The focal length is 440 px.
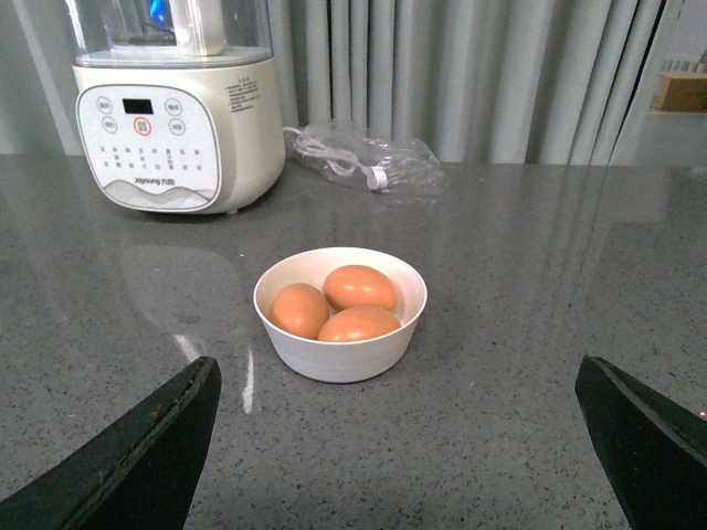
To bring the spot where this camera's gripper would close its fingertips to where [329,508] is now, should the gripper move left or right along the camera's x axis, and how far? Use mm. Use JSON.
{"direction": "left", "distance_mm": 20}

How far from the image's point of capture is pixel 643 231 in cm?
49.3

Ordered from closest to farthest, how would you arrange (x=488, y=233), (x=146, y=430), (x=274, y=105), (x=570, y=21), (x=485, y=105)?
(x=146, y=430), (x=488, y=233), (x=274, y=105), (x=570, y=21), (x=485, y=105)

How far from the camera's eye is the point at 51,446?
24.5 centimetres

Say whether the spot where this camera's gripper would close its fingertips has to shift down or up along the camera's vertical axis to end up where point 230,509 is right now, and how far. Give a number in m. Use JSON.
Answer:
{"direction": "down", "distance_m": 0.095}

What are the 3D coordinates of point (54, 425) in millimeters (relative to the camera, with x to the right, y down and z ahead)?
(-177, 92, 258)

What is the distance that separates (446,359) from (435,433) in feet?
0.218

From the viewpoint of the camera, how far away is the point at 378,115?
27.09 inches

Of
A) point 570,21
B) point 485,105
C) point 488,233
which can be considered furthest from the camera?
point 485,105

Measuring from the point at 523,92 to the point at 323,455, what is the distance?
0.623 meters

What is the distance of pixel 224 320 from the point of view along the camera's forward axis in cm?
34.8

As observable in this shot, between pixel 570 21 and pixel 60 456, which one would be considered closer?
pixel 60 456

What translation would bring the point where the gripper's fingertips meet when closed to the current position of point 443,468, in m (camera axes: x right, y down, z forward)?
(0.040, 0.083, 0.133)

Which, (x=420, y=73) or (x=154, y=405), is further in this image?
(x=420, y=73)

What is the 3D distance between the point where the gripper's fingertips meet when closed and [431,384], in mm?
198

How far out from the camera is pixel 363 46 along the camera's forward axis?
635mm

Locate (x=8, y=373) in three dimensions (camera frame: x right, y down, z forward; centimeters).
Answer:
(-23.5, 7.0, 29.6)

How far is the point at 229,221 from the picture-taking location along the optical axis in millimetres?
516

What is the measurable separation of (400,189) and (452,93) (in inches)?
8.13

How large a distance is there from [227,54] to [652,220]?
20.32 inches

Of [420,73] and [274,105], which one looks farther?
[420,73]

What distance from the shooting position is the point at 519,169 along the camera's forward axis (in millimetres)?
696

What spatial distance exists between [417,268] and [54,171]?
2.040 ft

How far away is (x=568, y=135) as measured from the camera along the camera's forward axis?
0.689m

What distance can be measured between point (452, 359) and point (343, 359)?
88mm

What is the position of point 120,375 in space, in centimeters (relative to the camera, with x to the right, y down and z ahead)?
(-15.7, 7.1, 29.4)

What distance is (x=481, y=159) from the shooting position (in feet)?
2.428
